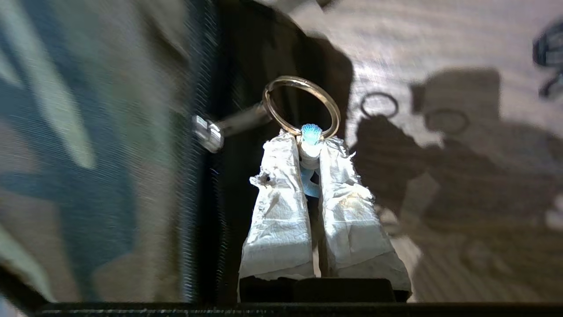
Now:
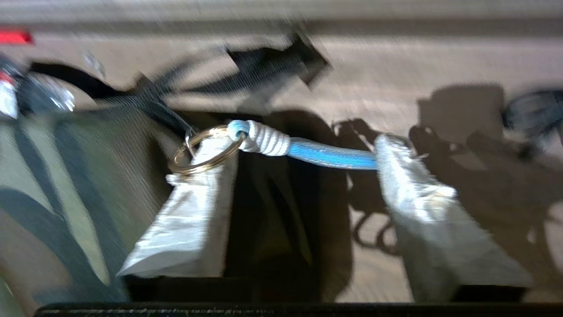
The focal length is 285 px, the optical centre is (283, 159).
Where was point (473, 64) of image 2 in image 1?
out of view
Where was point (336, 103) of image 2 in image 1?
[344, 22]
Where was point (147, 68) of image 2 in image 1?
out of view
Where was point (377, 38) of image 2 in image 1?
out of view
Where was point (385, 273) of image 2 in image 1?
hidden
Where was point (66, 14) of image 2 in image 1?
out of view
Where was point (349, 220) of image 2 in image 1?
hidden
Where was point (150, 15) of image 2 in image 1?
out of view
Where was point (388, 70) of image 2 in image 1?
out of view
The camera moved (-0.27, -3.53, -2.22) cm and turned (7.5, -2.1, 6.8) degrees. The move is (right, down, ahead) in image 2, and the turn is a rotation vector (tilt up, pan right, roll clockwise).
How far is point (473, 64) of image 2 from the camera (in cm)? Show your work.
Match in image 1: out of view, so can't triangulate
Depth by eye ≈ 23.1 cm
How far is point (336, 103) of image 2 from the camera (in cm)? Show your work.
Match in image 1: (344, 22)
Lens distortion: small
Corrected for the turn = (344, 22) rotated by (-7.5, 2.1, -6.8) degrees = (338, 58)
Disparity in y = 58 - 103 = -45 px
Pixels from centre = 58 - 159 = -101 px
Depth = (focal length * move down - pixels from centre * move ahead) / disparity = (285 * (-3.53) - (-101) * (-2.22)) / (-45) = (-1006.05 - 224.22) / (-45) = -1230.27 / (-45) = 27.3 cm
